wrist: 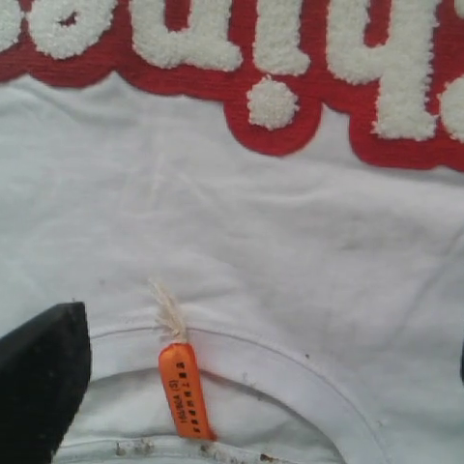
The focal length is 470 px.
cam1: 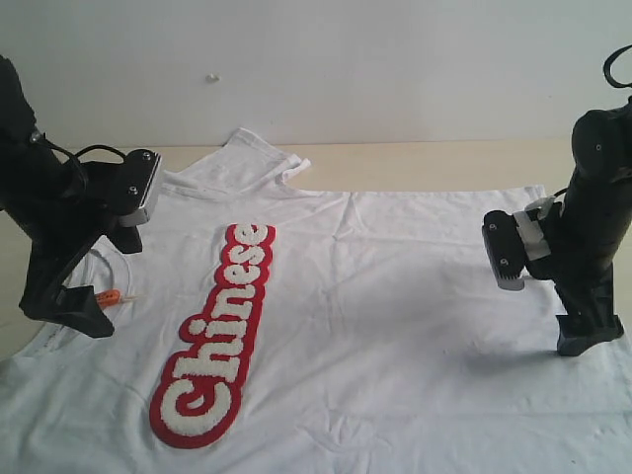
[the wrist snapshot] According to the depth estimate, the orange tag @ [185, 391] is 19.2 cm from the camera.
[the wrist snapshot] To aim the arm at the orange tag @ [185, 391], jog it 3.8 cm to the left and 6.3 cm down.
